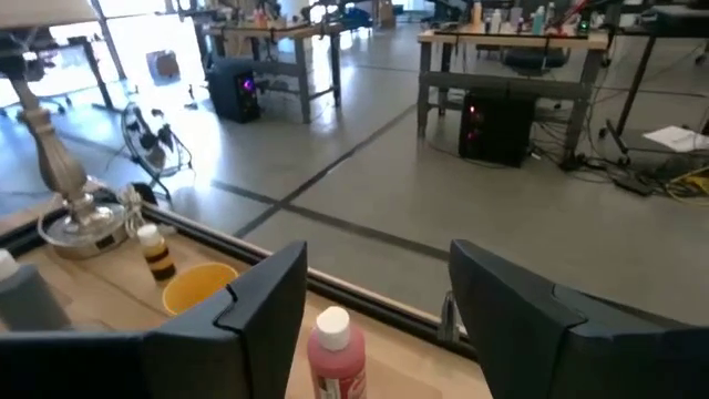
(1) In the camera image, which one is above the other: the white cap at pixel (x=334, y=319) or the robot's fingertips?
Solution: The robot's fingertips
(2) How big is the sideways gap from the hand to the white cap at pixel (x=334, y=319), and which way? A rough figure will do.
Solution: 3 cm to the left
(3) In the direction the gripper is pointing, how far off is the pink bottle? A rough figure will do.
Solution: 13 cm
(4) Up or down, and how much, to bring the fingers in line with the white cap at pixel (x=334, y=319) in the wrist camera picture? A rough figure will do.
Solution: 14 cm down
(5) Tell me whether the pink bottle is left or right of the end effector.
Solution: Left
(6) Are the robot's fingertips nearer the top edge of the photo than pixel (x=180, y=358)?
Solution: Yes
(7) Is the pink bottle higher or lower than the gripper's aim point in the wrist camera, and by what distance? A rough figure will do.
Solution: 15 cm down
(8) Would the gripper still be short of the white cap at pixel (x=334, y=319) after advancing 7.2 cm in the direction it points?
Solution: Yes
